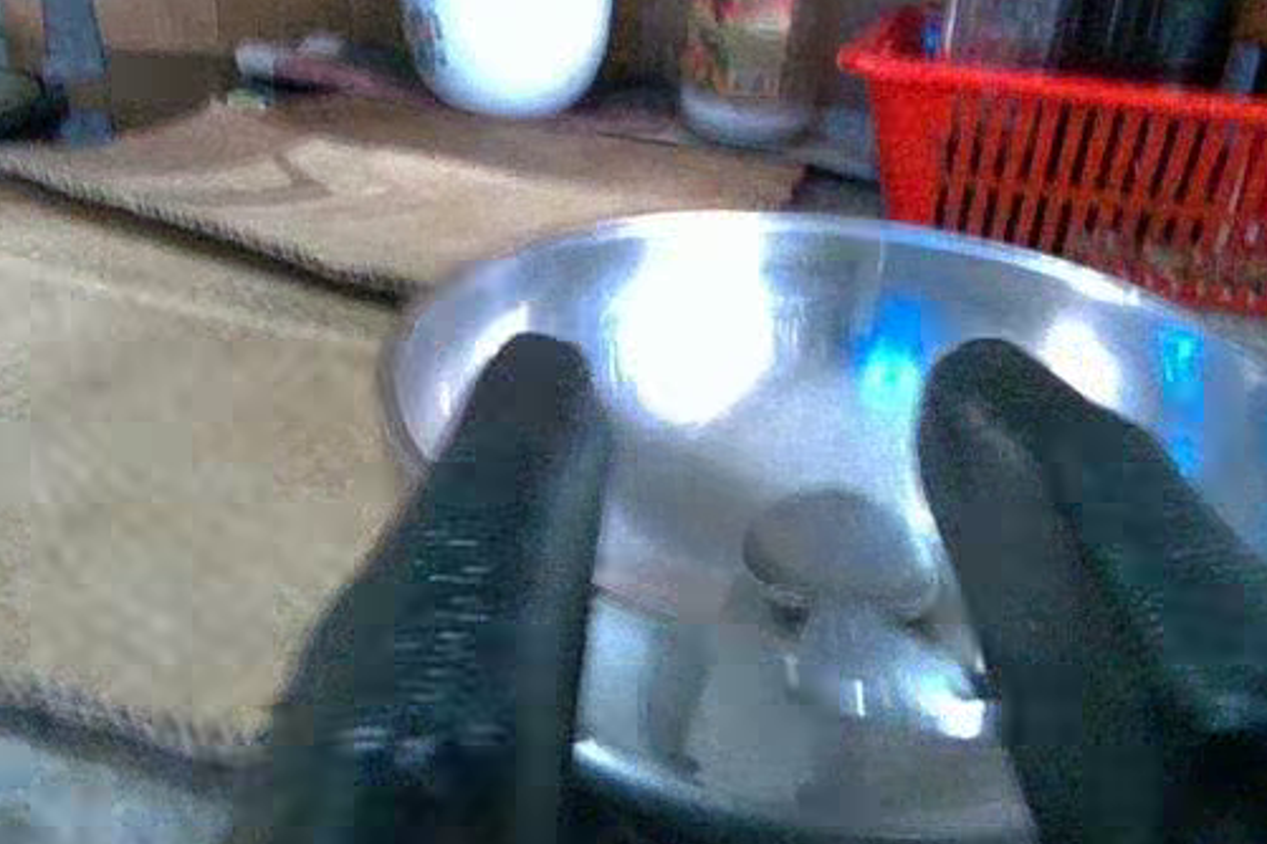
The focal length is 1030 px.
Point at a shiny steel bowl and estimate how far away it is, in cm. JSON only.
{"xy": [765, 349], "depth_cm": 20.7}
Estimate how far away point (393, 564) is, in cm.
6.6
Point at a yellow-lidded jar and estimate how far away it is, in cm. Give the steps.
Position in the image: (759, 46)
Edge pixels: (688, 21), (826, 35)
Apparent size = √((826 - 688)² + (35 - 21)²) = 139 px
Actual size ≈ 7.2 cm
Distance from the camera = focal length × actual size / apparent size = 1030 × 7.2 / 139 = 53.4 cm
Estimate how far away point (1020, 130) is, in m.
0.37
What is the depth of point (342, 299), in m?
0.31
